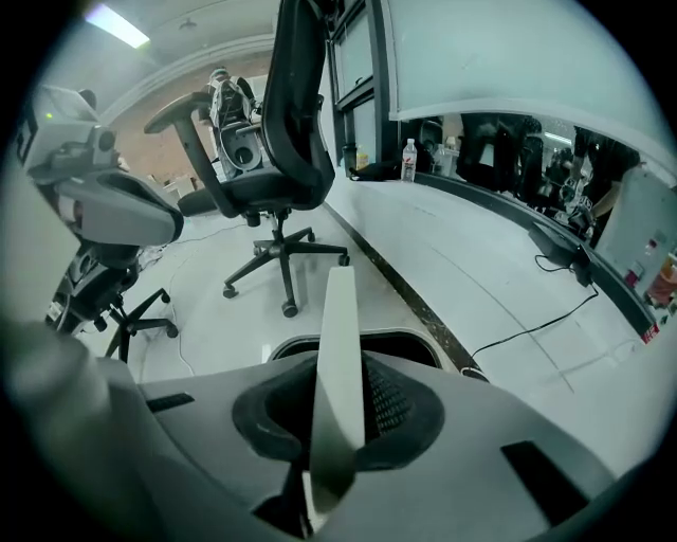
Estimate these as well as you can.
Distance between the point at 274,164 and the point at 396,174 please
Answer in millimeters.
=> I get 703 mm.
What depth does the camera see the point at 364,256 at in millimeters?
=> 920 mm.
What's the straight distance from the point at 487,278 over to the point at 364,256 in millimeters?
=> 671 mm or so.
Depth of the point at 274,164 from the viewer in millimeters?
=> It's 357 mm away.
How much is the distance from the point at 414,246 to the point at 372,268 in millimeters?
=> Roughly 342 mm in a straight line.
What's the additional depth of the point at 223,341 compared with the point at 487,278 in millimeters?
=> Around 255 mm, I think.
